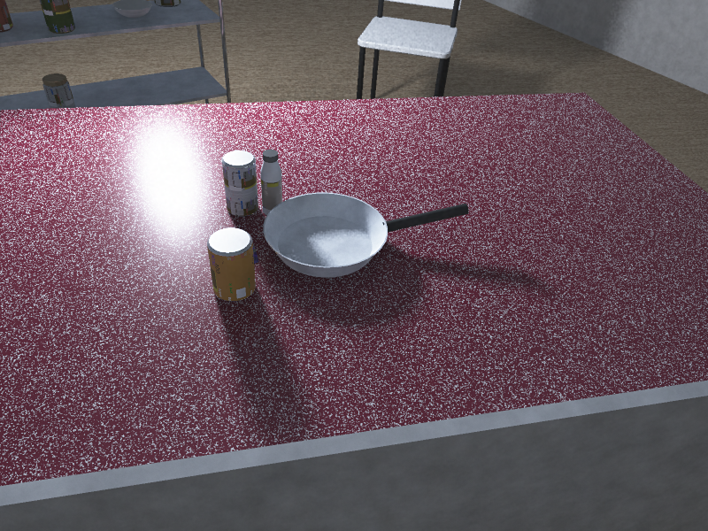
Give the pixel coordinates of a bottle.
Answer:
(271, 180)

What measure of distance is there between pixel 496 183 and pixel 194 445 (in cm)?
90.5

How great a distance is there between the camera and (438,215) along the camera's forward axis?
3.593 ft

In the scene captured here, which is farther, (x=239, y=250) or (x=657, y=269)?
(x=657, y=269)

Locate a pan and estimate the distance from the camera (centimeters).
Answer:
(335,232), 112.5 centimeters

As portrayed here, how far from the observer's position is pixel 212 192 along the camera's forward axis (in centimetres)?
121.3

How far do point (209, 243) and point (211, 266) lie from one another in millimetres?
42

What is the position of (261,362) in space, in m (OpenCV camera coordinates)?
(-0.144, 0.151, 0.865)

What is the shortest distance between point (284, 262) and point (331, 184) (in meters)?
0.302

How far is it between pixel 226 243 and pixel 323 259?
8.41 inches

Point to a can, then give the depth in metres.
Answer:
[240,183], 1.096 metres

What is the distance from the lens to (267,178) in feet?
3.617

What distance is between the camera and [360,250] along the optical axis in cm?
108.4

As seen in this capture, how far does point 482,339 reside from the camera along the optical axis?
931 millimetres

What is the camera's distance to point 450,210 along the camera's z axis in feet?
3.601

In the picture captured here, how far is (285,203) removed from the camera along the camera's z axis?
3.692 feet

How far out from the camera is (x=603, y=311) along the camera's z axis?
100.2 cm

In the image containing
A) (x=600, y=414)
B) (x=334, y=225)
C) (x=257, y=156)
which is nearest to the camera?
(x=600, y=414)

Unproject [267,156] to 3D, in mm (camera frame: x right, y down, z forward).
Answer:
(-168, -213, 1079)
